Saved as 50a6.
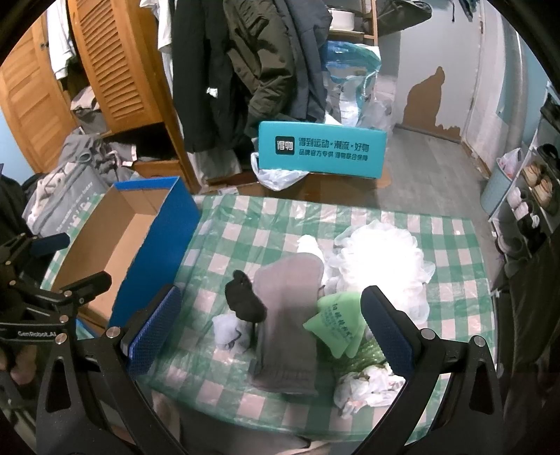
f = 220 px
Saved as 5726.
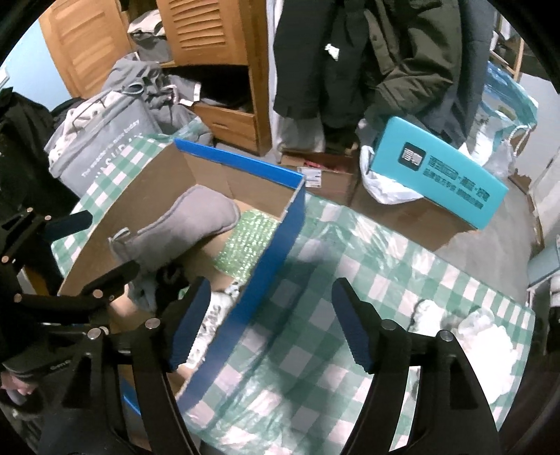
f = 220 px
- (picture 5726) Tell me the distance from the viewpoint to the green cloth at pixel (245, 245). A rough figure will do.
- roughly 12 inches
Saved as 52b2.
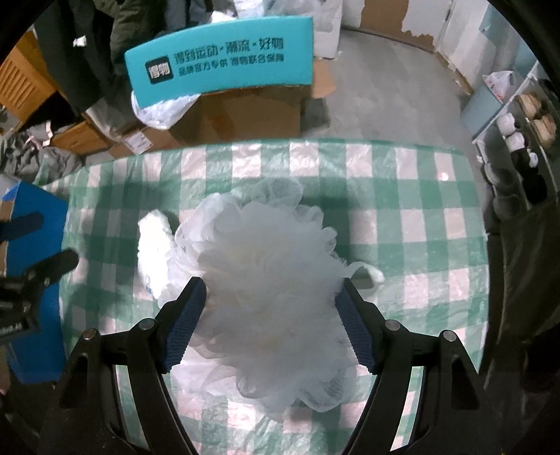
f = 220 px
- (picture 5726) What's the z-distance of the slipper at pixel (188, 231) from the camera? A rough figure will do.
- roughly 11 inches
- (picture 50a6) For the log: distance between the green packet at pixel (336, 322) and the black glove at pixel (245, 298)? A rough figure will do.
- roughly 5 inches
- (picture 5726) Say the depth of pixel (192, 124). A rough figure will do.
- roughly 24 inches
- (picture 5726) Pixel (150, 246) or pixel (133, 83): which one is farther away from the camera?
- pixel (133, 83)
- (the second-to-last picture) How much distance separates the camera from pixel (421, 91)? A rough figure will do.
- roughly 10 inches
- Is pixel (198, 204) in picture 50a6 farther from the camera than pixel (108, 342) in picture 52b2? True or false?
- true
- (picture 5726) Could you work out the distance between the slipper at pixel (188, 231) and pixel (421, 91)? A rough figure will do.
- roughly 18 inches
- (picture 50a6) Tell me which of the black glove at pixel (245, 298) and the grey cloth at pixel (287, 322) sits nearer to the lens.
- the grey cloth
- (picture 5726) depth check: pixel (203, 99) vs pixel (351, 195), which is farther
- pixel (203, 99)
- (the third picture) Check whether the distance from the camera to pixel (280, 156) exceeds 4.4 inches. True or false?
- true
